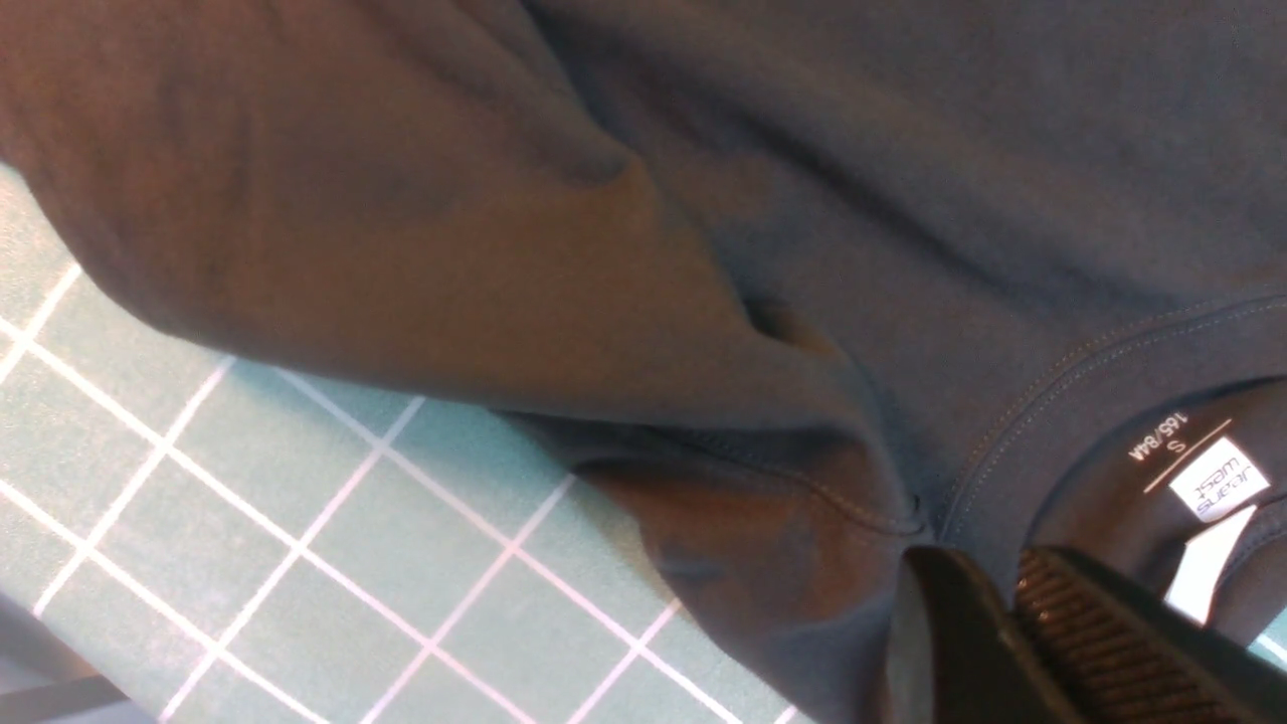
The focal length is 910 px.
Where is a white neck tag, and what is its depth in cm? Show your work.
Pixel: (1222, 482)
Edge pixels: (1188, 508), (1248, 458)
Apparent span = √((1248 − 1188)² + (508 − 458)²) = 78 px
Real span ≈ 2.1 cm
Distance from the camera = focal length × real span / apparent span = 910 × 2.1 / 78 = 24.5 cm
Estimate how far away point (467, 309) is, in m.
0.255
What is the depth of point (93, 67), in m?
0.250
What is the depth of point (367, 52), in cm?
24.6
